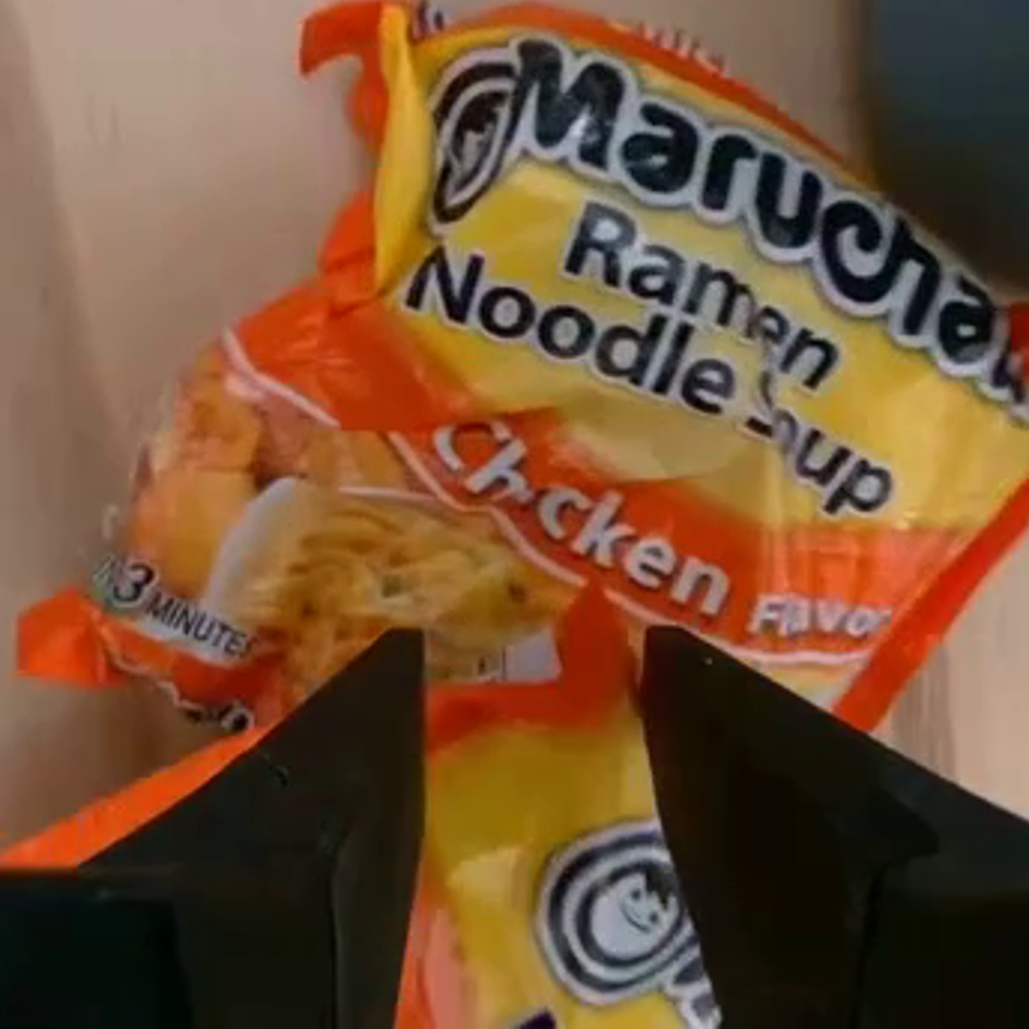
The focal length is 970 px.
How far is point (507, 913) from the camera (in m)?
0.120
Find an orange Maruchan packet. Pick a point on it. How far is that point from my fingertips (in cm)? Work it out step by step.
Where the fingertips would meet: pixel (546, 662), depth ≈ 10.9 cm
Orange Maruchan packet: pixel (635, 375), depth ≈ 12.1 cm
Ahead = object depth - fingertip depth = 12.1 - 10.9 = 1.2 cm
Right of the fingertips ≈ 1.2 cm
Down from the fingertips ≈ -3.4 cm
Total distance = √(ahead² + right² + down²) = √(1.2² + 1.2² + (-3.4)²) = 3.8 cm
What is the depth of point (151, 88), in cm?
13.7
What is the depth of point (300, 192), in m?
0.144
